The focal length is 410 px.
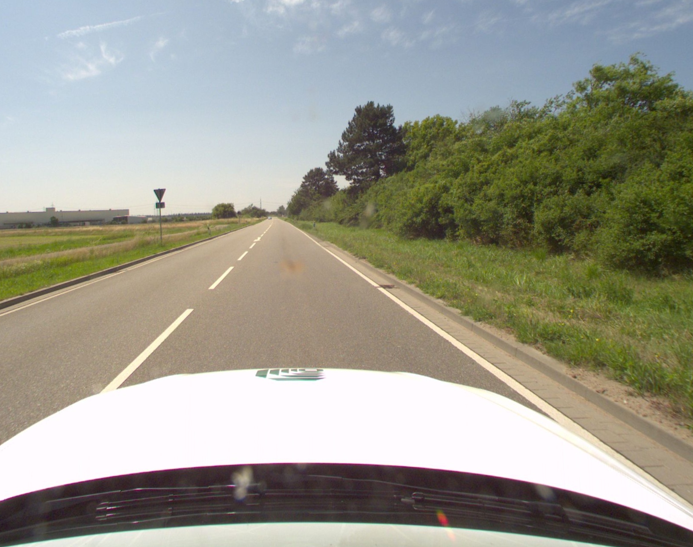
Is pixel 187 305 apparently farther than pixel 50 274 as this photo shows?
No

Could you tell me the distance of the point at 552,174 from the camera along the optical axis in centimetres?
1310

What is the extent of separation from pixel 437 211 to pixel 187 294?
46.5 ft

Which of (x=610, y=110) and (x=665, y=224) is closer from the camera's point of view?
(x=665, y=224)

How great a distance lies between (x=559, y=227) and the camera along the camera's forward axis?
465 inches

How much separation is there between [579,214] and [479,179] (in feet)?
17.0

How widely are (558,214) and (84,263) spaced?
15.6 meters

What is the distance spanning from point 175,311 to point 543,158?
13.4m

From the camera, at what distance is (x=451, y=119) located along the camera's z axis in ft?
137

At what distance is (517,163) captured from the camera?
15.4 meters

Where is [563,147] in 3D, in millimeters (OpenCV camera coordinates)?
(7670, -4556, 15830)

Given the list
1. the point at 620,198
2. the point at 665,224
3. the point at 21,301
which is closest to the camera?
the point at 21,301

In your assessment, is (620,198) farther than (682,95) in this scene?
No

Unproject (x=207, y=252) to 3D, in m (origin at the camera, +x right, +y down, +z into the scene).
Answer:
(-6.71, -0.95, 19.12)

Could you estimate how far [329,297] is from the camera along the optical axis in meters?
7.87

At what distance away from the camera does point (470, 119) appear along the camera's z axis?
25433 mm

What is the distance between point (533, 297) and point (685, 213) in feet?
13.9

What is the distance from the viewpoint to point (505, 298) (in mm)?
7218

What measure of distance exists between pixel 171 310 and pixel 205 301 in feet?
2.81

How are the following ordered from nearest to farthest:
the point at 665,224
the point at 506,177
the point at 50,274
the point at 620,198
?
1. the point at 665,224
2. the point at 620,198
3. the point at 50,274
4. the point at 506,177

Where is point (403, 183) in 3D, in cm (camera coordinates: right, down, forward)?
(408, -675, 3154)

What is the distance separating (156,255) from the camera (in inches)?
696

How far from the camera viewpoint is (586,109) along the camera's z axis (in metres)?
19.1
